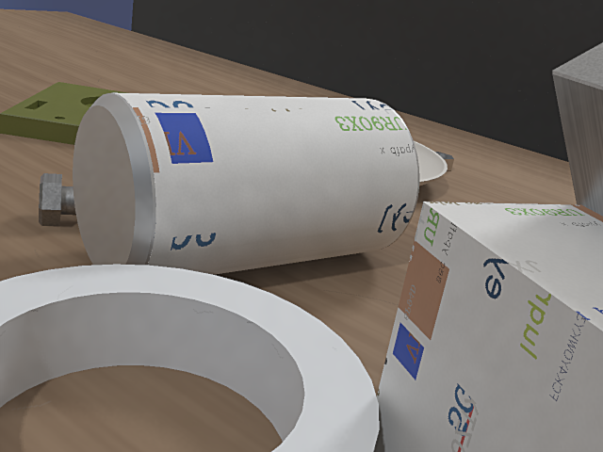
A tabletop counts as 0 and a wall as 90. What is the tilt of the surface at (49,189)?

60 deg

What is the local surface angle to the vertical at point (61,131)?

0 deg

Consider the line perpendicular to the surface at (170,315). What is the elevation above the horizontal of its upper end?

0 deg

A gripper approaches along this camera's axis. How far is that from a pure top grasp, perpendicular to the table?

69 deg

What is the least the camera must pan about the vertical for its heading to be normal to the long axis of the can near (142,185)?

35 deg

